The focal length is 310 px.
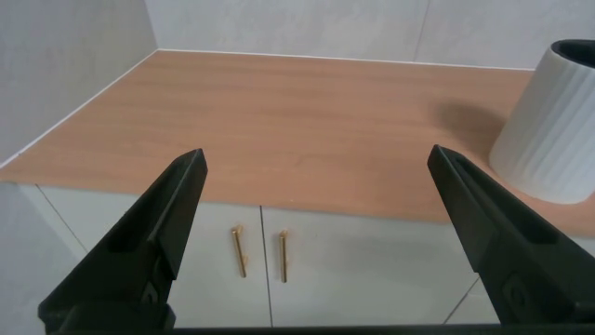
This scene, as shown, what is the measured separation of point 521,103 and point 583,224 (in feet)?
0.645

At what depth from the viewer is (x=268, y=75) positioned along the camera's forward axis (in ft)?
2.613

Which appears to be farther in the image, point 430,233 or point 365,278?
point 365,278

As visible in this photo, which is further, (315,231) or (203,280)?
(203,280)

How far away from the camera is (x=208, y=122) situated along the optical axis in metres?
0.615

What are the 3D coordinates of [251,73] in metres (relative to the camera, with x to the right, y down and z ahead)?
(-0.119, -0.261, 0.810)

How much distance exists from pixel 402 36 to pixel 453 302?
69.3 centimetres

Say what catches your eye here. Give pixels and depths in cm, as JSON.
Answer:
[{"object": "holder", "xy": [548, 121], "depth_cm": 41.9}]

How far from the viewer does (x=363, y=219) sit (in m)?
0.475

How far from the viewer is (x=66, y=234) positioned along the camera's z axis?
1.946 feet

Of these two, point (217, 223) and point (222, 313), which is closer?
point (217, 223)

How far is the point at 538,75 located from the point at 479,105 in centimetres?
30.0

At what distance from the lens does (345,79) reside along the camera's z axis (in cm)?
79.3

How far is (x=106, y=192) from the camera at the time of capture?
1.565 feet

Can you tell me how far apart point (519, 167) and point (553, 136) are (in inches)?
2.65

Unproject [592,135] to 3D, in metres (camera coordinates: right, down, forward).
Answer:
(0.397, -0.048, 0.403)

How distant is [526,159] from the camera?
459 mm

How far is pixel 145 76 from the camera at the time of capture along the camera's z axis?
0.780 m
